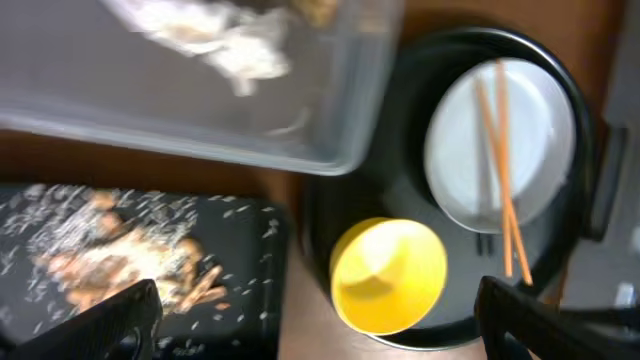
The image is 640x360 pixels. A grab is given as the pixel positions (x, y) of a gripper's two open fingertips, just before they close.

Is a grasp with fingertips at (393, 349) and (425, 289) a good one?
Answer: No

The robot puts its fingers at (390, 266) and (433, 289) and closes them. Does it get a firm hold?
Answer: Yes

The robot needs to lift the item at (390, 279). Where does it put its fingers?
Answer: [[386, 248], [413, 205]]

